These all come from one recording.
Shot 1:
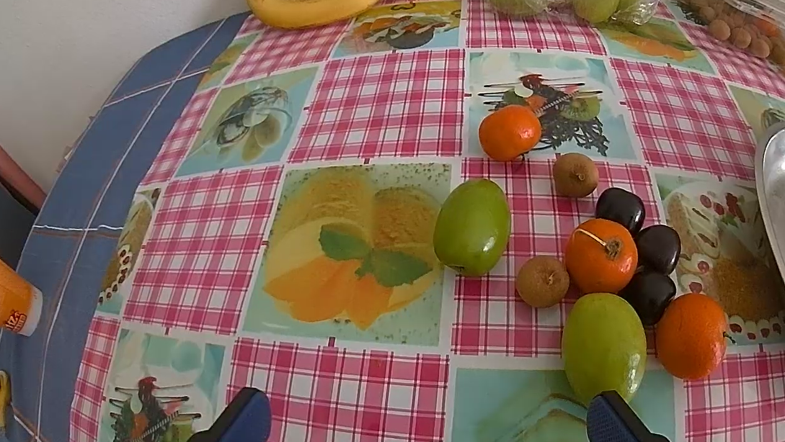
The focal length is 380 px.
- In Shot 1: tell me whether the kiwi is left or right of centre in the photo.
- right
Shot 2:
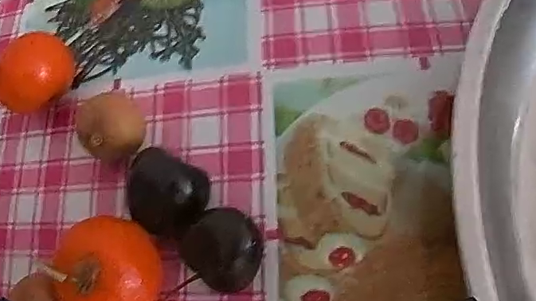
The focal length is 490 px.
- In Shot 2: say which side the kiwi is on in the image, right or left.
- left
